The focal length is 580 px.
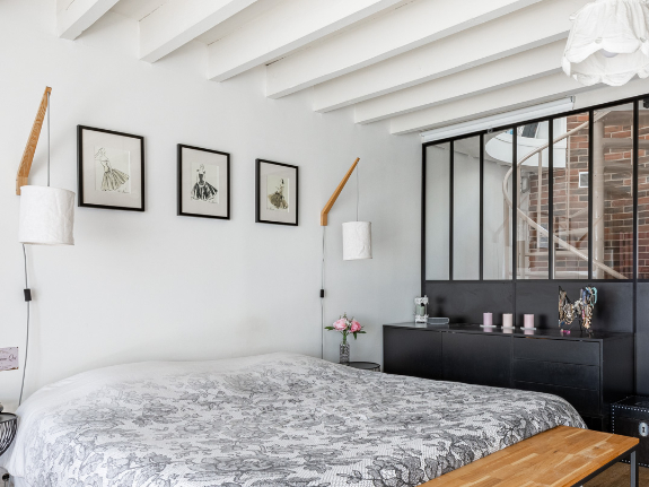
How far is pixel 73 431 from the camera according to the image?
7.87 ft

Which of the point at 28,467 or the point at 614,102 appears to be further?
the point at 614,102

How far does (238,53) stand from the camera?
3662mm

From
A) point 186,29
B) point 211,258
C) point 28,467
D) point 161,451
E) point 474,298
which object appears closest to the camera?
point 161,451

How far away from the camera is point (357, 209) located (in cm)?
478

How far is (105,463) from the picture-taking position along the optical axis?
202 cm

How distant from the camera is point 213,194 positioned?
12.7ft

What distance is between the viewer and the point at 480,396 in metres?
2.79

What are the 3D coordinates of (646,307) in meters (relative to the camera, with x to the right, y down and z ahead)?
(2.26, 0.45, 3.79)

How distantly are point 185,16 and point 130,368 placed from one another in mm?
1856

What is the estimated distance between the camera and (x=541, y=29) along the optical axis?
3.05 m

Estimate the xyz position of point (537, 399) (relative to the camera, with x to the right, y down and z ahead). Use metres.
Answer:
(1.04, 0.76, 2.66)

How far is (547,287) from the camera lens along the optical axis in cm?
434

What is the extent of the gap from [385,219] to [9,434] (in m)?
3.18

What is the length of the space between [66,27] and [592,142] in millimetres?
3433

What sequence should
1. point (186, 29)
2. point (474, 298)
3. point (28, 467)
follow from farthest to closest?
point (474, 298) > point (186, 29) > point (28, 467)

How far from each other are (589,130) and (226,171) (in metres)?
2.64

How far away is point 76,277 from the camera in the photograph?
3284 mm

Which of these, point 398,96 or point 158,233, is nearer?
point 158,233

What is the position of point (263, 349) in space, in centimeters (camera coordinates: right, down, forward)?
(-41, 75, 404)

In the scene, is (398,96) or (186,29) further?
(398,96)

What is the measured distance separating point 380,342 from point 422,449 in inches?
115

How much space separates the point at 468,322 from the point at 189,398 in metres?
2.76
